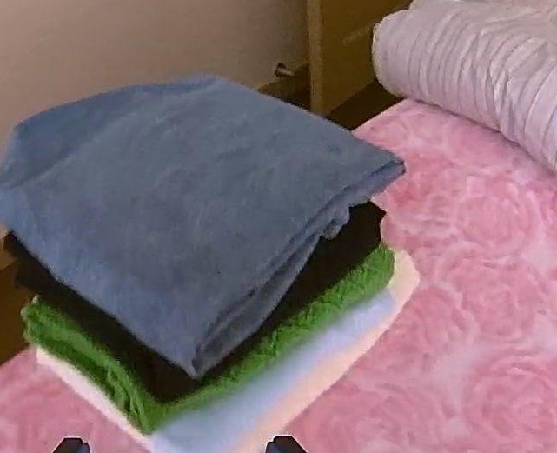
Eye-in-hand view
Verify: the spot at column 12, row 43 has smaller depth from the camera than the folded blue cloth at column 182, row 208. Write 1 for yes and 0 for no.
0
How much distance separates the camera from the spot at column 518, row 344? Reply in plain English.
I'd say 61.9 centimeters.
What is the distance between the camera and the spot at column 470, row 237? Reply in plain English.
It's 73.8 centimeters away.
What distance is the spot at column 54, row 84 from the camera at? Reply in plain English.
Depth: 138.9 centimeters.
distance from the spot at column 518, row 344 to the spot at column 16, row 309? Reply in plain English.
113.6 centimeters
